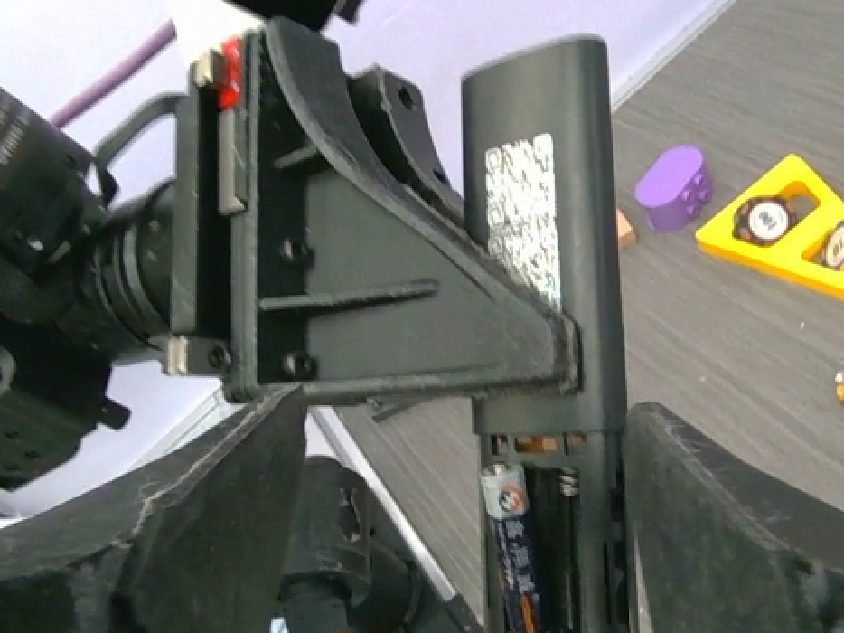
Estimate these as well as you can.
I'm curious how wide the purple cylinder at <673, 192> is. approximately 0.061 m
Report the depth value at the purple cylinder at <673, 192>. approximately 0.590 m
